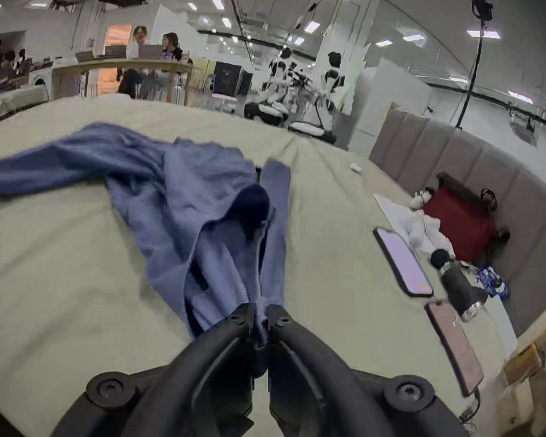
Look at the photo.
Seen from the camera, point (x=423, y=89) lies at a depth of 85.5 inches.
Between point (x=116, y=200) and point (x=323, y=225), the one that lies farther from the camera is point (x=323, y=225).
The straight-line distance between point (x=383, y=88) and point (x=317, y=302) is 129.0 inches.
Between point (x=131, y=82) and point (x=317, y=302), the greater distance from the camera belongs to point (x=131, y=82).
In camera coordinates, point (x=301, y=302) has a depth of 7.6 inches.
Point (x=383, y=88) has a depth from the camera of 91.1 inches.
